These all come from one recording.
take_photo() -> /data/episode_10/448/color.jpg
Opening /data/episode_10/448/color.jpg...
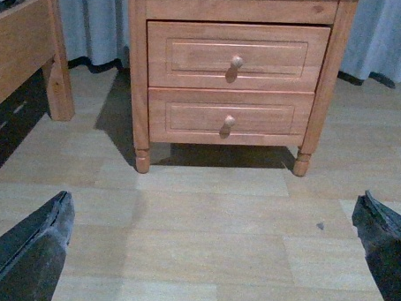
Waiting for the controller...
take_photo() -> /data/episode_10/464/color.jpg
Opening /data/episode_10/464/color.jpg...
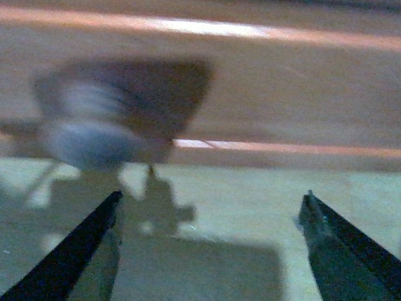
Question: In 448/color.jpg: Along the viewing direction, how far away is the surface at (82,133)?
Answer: 1024 millimeters

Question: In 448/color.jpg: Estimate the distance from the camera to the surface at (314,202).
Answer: 840 millimeters

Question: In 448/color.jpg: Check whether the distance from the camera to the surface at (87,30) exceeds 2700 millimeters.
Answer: no

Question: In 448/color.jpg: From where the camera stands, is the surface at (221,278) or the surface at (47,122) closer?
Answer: the surface at (221,278)

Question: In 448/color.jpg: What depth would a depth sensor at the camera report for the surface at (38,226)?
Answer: 82 millimeters

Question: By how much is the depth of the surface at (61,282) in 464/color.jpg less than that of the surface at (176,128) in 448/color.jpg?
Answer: 725 millimeters

